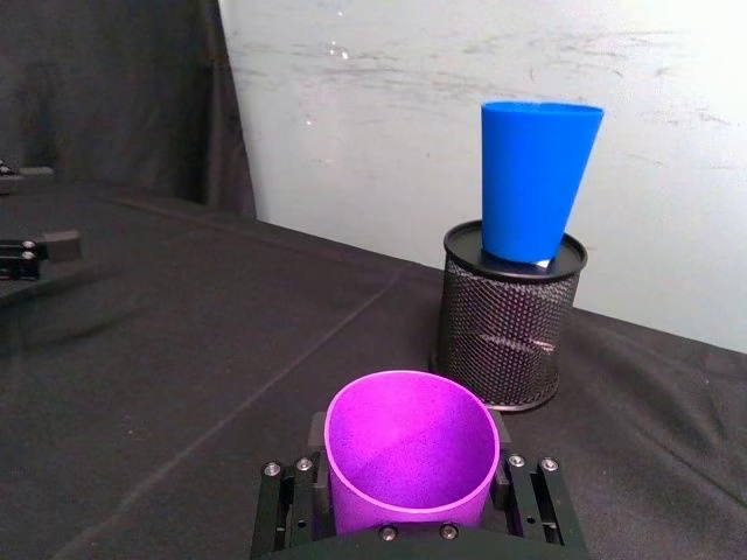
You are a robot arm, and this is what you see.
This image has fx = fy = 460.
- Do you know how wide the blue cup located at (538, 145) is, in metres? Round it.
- 0.05 metres.
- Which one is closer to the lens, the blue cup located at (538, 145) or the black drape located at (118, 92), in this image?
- The blue cup.
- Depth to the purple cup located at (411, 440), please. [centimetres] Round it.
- 16 centimetres.
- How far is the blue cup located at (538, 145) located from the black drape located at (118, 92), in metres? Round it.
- 0.73 metres.
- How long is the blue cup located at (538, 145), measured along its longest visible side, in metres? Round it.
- 0.09 metres.
